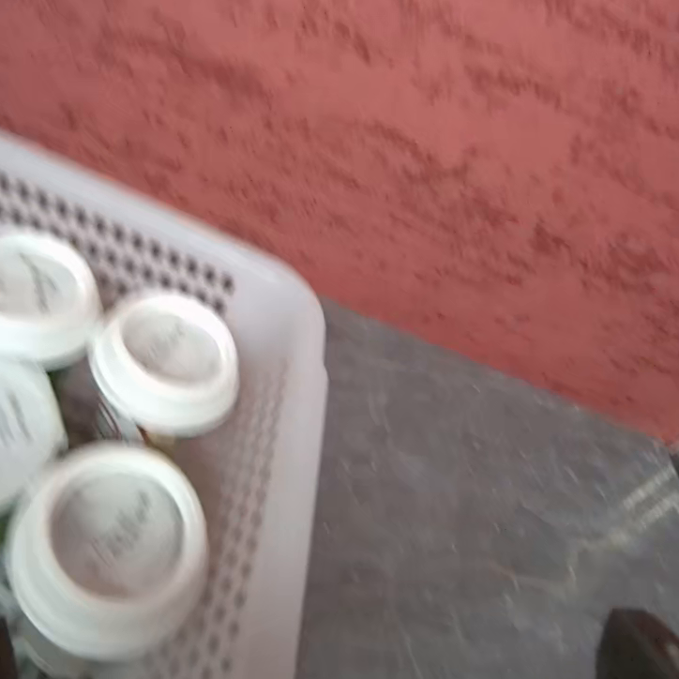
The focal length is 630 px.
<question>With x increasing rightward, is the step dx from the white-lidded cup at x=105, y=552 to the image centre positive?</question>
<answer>Yes</answer>
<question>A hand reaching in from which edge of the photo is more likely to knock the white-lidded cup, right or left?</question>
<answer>Left</answer>
